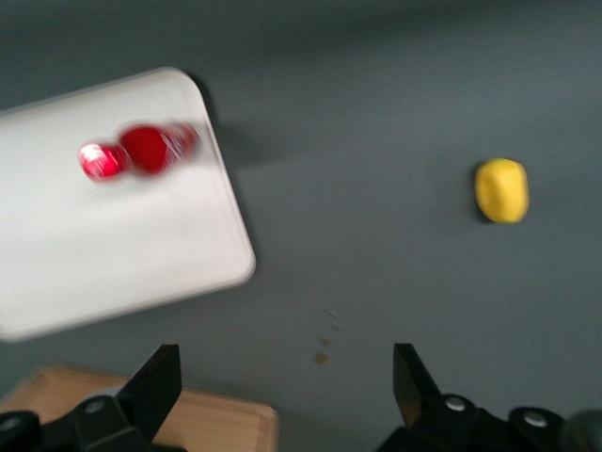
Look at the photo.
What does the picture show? A robot gripper is over a grey surface with a white tray holding a shiny red object, a small yellow object to the right, and a wooden item at the bottom left.
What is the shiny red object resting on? a white tray
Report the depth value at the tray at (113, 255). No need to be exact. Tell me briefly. Approximately 46 cm.
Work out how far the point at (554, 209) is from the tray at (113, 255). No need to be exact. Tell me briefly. Straight line: 58 cm.
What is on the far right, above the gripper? a small, rounded yellow object
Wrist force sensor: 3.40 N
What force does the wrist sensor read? The wrist force sensor reads 3.40 N.
